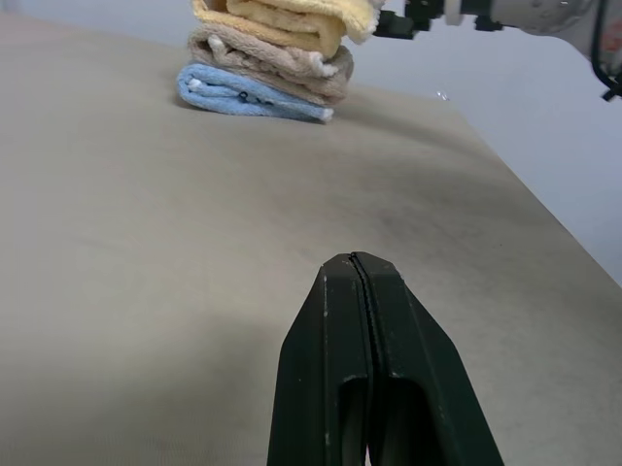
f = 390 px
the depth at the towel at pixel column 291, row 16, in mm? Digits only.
352
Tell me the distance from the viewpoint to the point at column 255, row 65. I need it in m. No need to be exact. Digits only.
0.38
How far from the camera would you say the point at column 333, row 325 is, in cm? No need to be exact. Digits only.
7
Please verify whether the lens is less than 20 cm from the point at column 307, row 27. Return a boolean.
False
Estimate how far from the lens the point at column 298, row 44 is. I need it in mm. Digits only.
363
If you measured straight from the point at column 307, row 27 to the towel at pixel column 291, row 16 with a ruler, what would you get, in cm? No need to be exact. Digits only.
2
